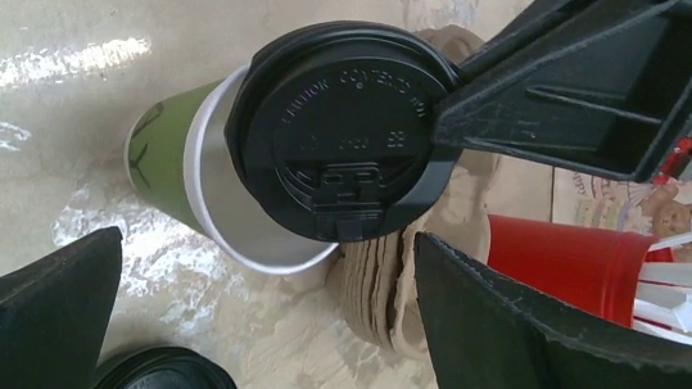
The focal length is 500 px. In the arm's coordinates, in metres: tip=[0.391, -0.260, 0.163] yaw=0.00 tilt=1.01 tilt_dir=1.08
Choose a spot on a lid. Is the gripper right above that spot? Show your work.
Lid: at (329, 127)
Where the gripper would land: (203, 225)
Offset right in the image ≈ 0.028 m
Offset up in the image ≈ 0.034 m
Image right, in the arm's axes = (cos(yaw), sin(yaw)) = (cos(0.00), sin(0.00)) = (1.000, 0.000)
Image up, in the arm's axes = (-sin(yaw), cos(yaw)) = (0.000, 1.000)
Move = offset right · image right + offset up · image up = 0.028 · (1.000, 0.000) + 0.034 · (0.000, 1.000) = (0.028, 0.034) m
New position = tip + move = (0.391, -0.260) + (0.028, 0.034) = (0.419, -0.226) m
Length of the move = √(0.028² + 0.034²) = 0.044 m
Lined up (within 0.02 m)? 0.044 ≥ 0.02, so no
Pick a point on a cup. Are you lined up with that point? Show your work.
Cup: at (177, 158)
Where the gripper would land: (203, 225)
Offset right in the image ≈ -0.002 m
Offset up in the image ≈ 0.024 m
Image right, in the arm's axes = (cos(yaw), sin(yaw)) = (cos(0.00), sin(0.00)) = (1.000, 0.000)
Image up, in the arm's axes = (-sin(yaw), cos(yaw)) = (0.000, 1.000)
Move = offset right · image right + offset up · image up = -0.002 · (1.000, 0.000) + 0.024 · (0.000, 1.000) = (-0.002, 0.024) m
New position = tip + move = (0.391, -0.260) + (-0.002, 0.024) = (0.389, -0.236) m
Length of the move = √((-0.002)² + 0.024²) = 0.024 m
Lined up (within 0.02 m)? 0.024 ≥ 0.02, so no
